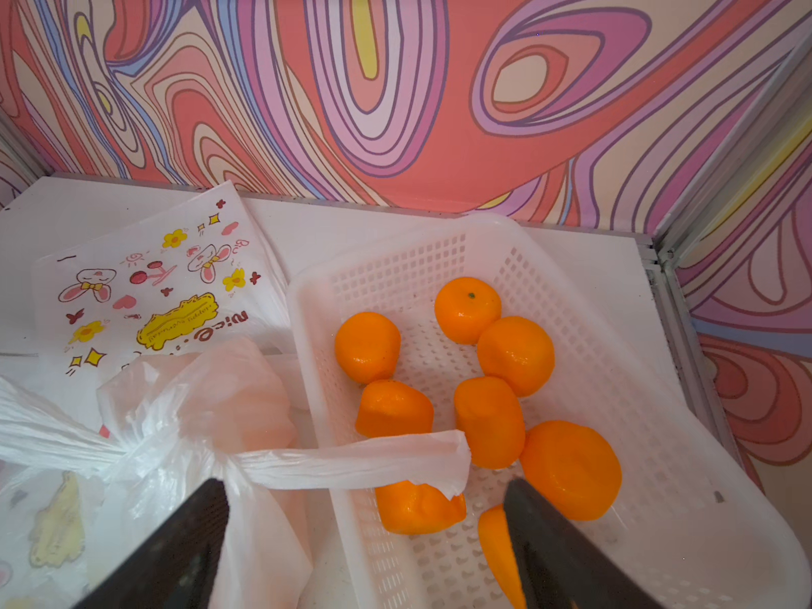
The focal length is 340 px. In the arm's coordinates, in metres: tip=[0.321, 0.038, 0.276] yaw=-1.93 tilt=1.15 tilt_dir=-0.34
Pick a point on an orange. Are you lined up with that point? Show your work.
Orange: pixel (570, 464)
Spot straight below the gripper: (373, 558)
Gap right in the picture ≈ 0.162 m
Gap up in the picture ≈ 0.064 m
Picture right, in the arm's axes = (cos(yaw), sin(yaw)) = (cos(-1.93), sin(-1.93)) = (-0.352, -0.936)
Picture up, in the arm's axes = (-sin(yaw), cos(yaw)) = (0.936, -0.352)
Move = gap right × picture right + gap up × picture up = 0.162 × (-0.352, -0.936) + 0.064 × (0.936, -0.352) = (0.003, -0.174) m
Goal = tip + move = (0.321, 0.038) + (0.003, -0.174) = (0.324, -0.136) m
Length of the move = √(0.003² + (-0.174)²) = 0.174 m
Lined up (within 0.02 m)? 0.174 ≥ 0.02, so no
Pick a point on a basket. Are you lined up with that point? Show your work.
Basket: pixel (692, 531)
Spot straight below the gripper: (373, 558)
Gap right in the picture ≈ 0.225 m
Gap up in the picture ≈ 0.018 m
Picture right, in the arm's axes = (cos(yaw), sin(yaw)) = (cos(-1.93), sin(-1.93)) = (-0.352, -0.936)
Picture up, in the arm's axes = (-sin(yaw), cos(yaw)) = (0.936, -0.352)
Move = gap right × picture right + gap up × picture up = 0.225 × (-0.352, -0.936) + 0.018 × (0.936, -0.352) = (-0.062, -0.217) m
Goal = tip + move = (0.321, 0.038) + (-0.062, -0.217) = (0.259, -0.179) m
Length of the move = √((-0.062)² + (-0.217)²) = 0.226 m
Lined up (within 0.02 m)? 0.226 ≥ 0.02, so no
